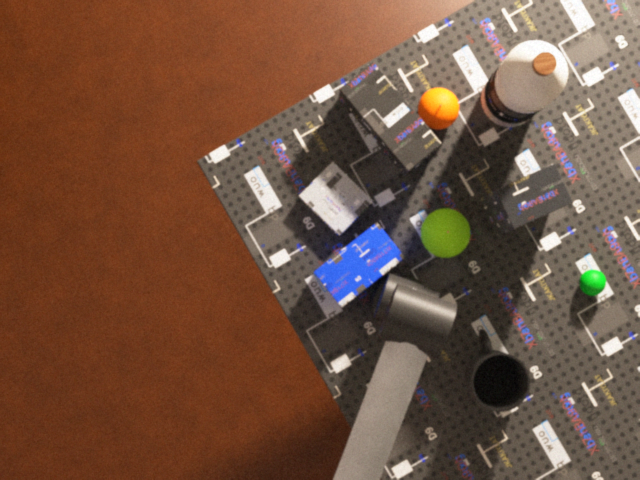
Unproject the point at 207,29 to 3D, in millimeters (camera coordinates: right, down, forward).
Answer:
(-251, -470, 2827)

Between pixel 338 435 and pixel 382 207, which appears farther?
pixel 338 435

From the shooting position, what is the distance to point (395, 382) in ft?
4.891

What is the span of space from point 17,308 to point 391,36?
1.027 m

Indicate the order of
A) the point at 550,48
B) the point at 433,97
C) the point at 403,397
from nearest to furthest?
the point at 403,397 < the point at 550,48 < the point at 433,97

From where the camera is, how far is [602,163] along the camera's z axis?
76.37 inches

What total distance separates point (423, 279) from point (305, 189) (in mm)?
227

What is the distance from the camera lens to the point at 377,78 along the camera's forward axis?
1.856m

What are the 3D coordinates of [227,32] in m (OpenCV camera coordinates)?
(-0.206, -0.463, 2.827)

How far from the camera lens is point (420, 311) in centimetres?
146.8

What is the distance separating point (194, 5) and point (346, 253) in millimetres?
1154

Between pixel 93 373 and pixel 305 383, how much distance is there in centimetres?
46.9

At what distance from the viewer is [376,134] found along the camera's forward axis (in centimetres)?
186.4

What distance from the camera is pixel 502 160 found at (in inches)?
76.38

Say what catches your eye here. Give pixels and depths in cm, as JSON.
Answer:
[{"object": "box", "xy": [388, 118], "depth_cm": 185.4}]

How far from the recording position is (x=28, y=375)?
9.186 feet

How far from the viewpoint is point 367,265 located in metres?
1.862

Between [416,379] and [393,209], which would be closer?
[416,379]
